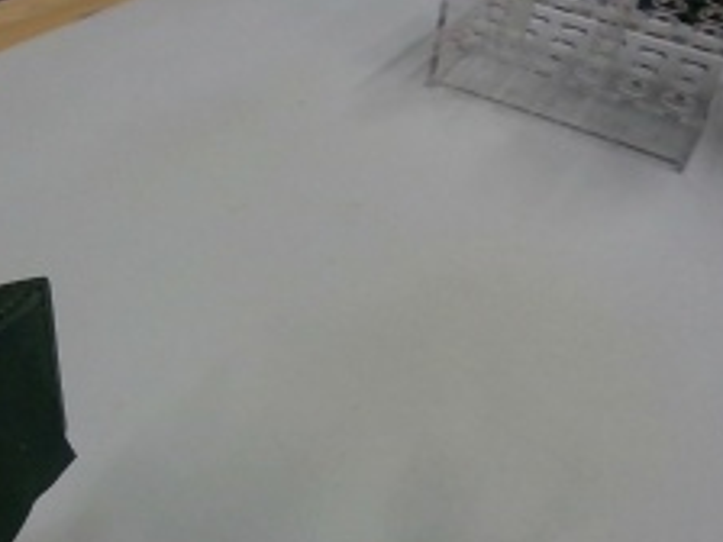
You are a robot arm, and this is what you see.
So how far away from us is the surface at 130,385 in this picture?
24.9 centimeters

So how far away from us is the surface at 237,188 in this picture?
33.8 centimeters

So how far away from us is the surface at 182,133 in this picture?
36.5 centimeters

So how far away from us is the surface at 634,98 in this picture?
38.1 centimeters

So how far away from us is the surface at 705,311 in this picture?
31.1 centimeters

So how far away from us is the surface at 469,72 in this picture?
41.8 centimeters

